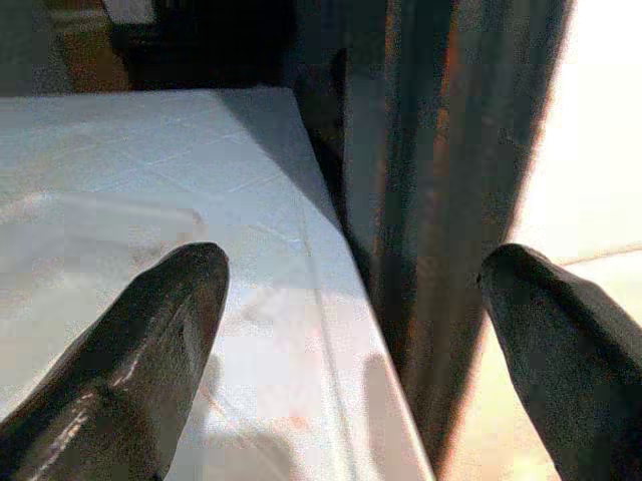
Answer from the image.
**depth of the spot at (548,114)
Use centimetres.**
The distance from the camera to the spot at (548,114) is 15.4 cm.

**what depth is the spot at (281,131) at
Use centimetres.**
Seen from the camera, the spot at (281,131) lies at a depth of 49.0 cm.

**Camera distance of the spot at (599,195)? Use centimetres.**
Relative to the camera, the spot at (599,195) sits at a depth of 18.4 cm.

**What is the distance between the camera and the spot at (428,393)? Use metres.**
Measured from the camera, the spot at (428,393) is 0.242 m away.

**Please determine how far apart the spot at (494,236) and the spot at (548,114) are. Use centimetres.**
The actual distance between the spot at (494,236) and the spot at (548,114) is close to 5.5 cm.

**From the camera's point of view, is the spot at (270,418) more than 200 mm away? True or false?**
false

